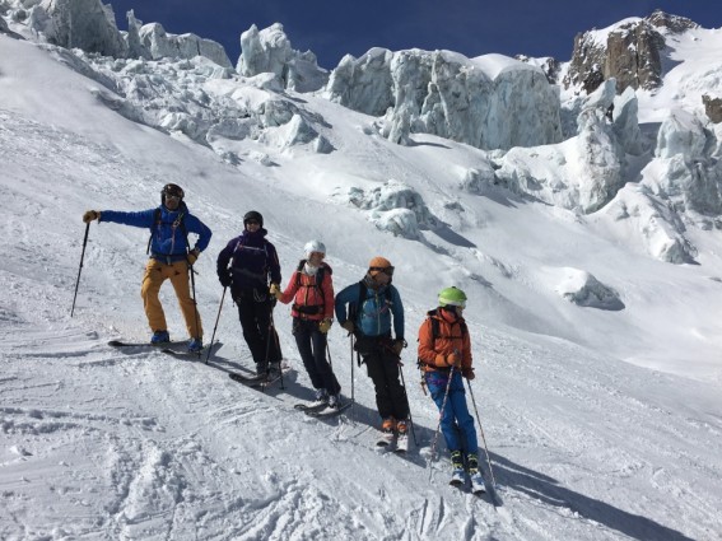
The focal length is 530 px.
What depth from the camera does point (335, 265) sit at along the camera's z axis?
19.9 meters

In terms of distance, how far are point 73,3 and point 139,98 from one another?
19696 mm

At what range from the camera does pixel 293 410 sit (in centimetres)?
656

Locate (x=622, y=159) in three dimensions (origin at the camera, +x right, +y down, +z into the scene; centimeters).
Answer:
(2488, -1056, 5041)

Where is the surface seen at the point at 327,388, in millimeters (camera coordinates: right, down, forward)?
(-417, 1494, 6707)

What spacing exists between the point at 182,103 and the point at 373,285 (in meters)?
39.7

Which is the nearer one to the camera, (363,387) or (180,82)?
(363,387)

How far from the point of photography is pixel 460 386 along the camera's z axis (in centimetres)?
606

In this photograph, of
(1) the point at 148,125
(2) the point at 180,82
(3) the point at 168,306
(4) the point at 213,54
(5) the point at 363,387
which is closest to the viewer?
(5) the point at 363,387

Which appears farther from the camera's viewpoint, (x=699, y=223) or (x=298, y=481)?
(x=699, y=223)

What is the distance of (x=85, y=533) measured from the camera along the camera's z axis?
12.3ft

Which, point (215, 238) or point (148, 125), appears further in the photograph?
point (148, 125)

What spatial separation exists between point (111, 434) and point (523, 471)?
4.78m

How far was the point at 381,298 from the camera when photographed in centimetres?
630

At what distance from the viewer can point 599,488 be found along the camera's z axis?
265 inches

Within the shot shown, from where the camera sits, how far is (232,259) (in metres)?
7.03

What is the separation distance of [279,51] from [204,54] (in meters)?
10.7

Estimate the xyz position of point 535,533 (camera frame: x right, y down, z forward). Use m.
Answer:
(1.70, 2.57, 5.17)

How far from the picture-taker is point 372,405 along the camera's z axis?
766cm

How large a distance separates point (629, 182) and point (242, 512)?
52439 mm

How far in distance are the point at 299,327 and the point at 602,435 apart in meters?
5.81

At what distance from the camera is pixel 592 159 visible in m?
48.9

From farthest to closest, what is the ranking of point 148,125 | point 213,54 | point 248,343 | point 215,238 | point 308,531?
point 213,54 → point 148,125 → point 215,238 → point 248,343 → point 308,531
